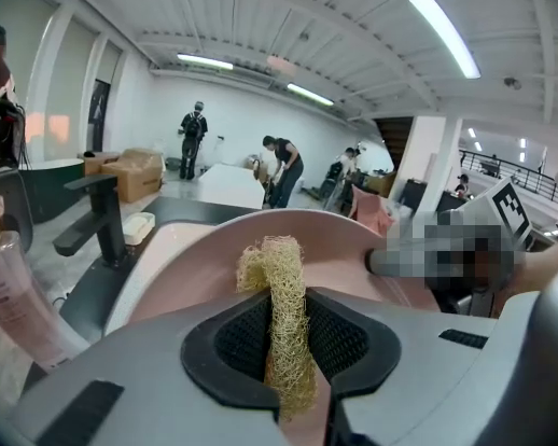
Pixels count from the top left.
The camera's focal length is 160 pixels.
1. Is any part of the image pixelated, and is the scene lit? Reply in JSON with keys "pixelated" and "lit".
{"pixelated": true, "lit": true}
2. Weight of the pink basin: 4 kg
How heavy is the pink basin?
The pink basin weighs 4 kg.
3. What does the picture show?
A gripper holds a tan, mesh-like scrubber over a large pink basin in a white-walled room where several people are busy in the background.
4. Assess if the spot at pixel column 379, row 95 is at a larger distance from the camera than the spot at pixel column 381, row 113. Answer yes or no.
No
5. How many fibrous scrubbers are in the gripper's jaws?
There is one fibrous scrubber in the jaws.
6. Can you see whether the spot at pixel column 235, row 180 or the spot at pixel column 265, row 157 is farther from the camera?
The spot at pixel column 265, row 157
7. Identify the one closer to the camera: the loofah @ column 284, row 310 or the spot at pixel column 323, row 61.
The loofah @ column 284, row 310
